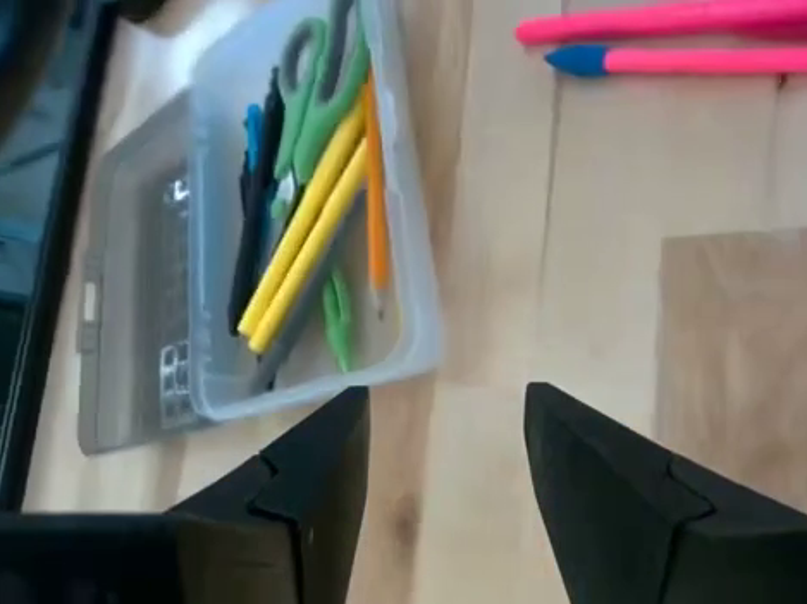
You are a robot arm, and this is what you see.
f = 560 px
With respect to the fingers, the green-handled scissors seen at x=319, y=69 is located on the left.
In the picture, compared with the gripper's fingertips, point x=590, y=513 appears lower.
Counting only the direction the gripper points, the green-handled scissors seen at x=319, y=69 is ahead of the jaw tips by 20 cm.
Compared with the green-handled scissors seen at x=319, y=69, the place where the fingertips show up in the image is lower.
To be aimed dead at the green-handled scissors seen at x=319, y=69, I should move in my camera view up.
